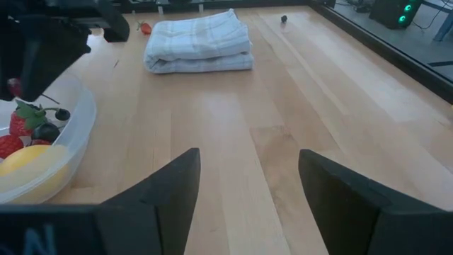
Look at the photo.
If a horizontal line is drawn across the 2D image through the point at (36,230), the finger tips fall above it.
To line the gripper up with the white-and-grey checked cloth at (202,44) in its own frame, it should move 5 centimeters to the left and 5 centimeters up.
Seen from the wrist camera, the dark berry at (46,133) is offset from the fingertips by 20 centimeters to the left.
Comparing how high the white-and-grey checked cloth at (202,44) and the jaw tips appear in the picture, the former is higher.
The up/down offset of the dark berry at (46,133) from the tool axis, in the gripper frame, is 3 centimeters down.
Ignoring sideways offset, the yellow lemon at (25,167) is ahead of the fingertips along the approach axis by 6 centimeters.
